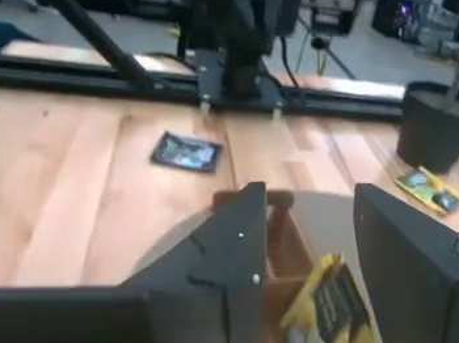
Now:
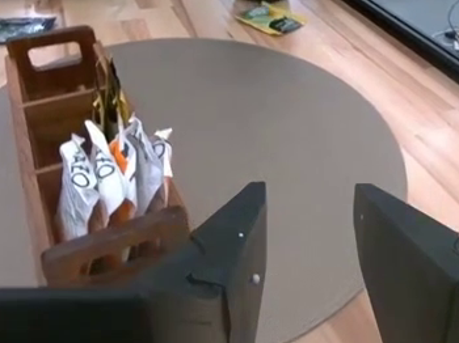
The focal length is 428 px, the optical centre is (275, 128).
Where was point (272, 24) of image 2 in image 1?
[434, 197]
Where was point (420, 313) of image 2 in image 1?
on the gripper
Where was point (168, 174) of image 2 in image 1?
out of view
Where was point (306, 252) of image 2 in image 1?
out of view
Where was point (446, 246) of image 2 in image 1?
on the gripper
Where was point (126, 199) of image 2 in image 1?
out of view
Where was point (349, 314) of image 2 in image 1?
out of view
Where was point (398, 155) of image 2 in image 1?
out of view
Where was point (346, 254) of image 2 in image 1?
out of view
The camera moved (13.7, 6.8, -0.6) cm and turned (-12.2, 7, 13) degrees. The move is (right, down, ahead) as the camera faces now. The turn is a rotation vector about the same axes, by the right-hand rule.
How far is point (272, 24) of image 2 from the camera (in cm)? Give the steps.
In image 1: (434, 197)
Lens distortion: small
Without the rotation = (434, 197) rotated by (12.2, -7, -13) degrees = (377, 75)
Shift in x = 377 - 272 = 105 px
Pixels from centre = 377 - 275 = 102 px
Depth = (focal length * move right - pixels from centre * move ahead) / shift = (428 * 13.7 - 102 * (-0.6)) / 105 = (5863.6 - (-61.2)) / 105 = 5924.8 / 105 = 56.4 cm
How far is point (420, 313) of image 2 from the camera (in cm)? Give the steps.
In image 1: it moves with the camera, so can't triangulate
Depth by eye: about 7.2 cm
